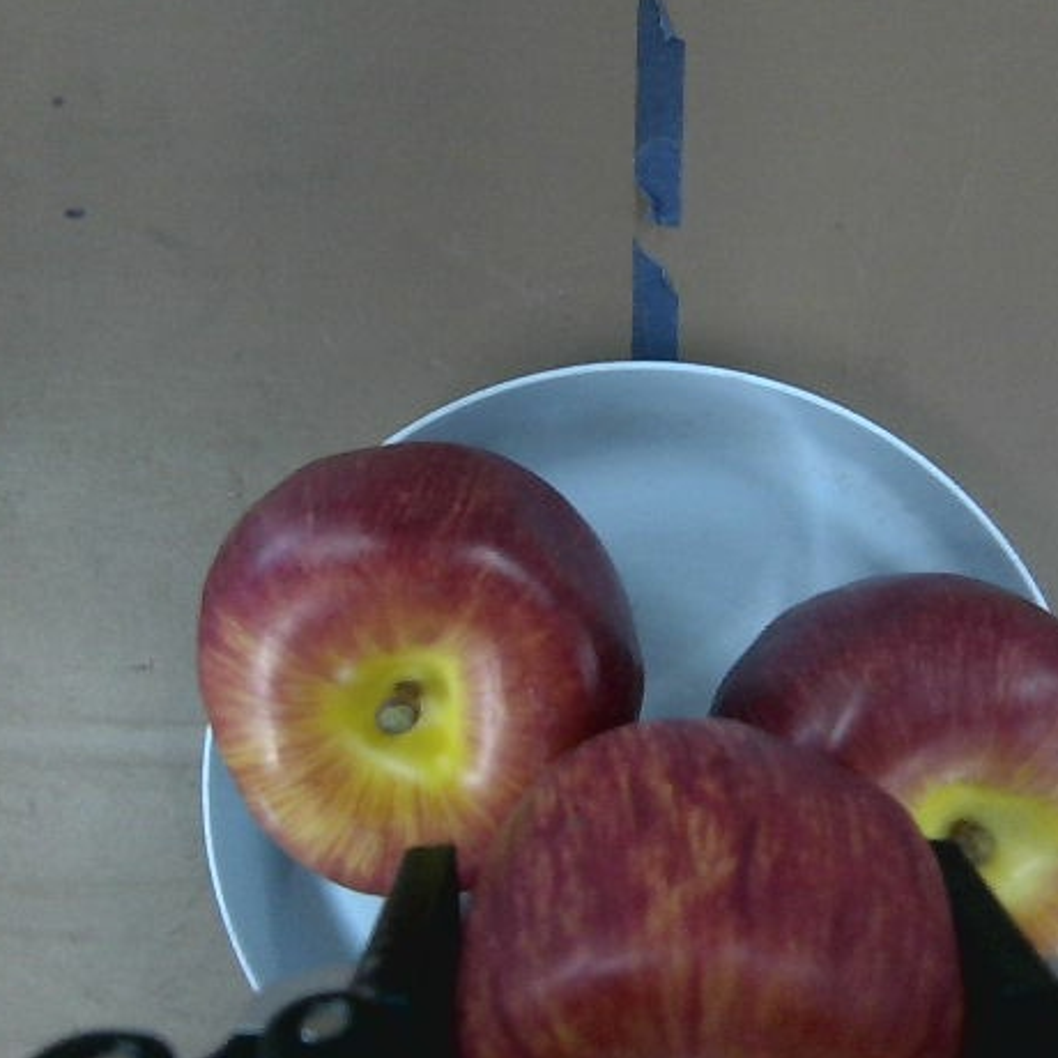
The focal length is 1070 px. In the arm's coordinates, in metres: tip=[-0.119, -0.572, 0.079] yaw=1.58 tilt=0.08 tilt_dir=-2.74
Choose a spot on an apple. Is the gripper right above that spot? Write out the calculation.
Apple: pixel (700, 856)
Going straight down, the gripper lands at: (669, 761)
Error right in the picture ≈ 0.001 m
Error up in the picture ≈ 0.020 m (measured in the arm's xy plane; from this camera angle, the point appears below the landing spot)
Picture right, in the arm's axes = (cos(yaw), sin(yaw)) = (cos(1.58), sin(1.58)) = (-0.009, 1.000)
Picture up, in the arm's axes = (-sin(yaw), cos(yaw)) = (-1.000, -0.009)
Move = error right × picture right + error up × picture up = 0.001 × (-0.009, 1.000) + 0.020 × (-1.000, -0.009) = (-0.020, 0.001) m
New position = tip + move = (-0.119, -0.572) + (-0.020, 0.001) = (-0.139, -0.571) m
Distance to move = √((-0.020)² + 0.001²) = 0.02002 m
Lined up (within 0.02 m)? 0.02002 ≥ 0.02, so no
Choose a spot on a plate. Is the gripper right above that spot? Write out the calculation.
Plate: pixel (757, 497)
Going straight down, the gripper lands at: (669, 761)
Error right in the picture ≈ 0.020 m
Error up in the picture ≈ 0.058 m
Picture right, in the arm's axes = (cos(yaw), sin(yaw)) = (cos(1.58), sin(1.58)) = (-0.009, 1.000)
Picture up, in the arm's axes = (-sin(yaw), cos(yaw)) = (-1.000, -0.009)
Move = error right × picture right + error up × picture up = 0.020 × (-0.009, 1.000) + 0.058 × (-1.000, -0.009) = (-0.058, 0.019) m
New position = tip + move = (-0.119, -0.572) + (-0.058, 0.019) = (-0.177, -0.553) m
Distance to move = √((-0.058)² + 0.019²) = 0.061 m
Lined up (within 0.02 m)? 0.061 ≥ 0.02, so no
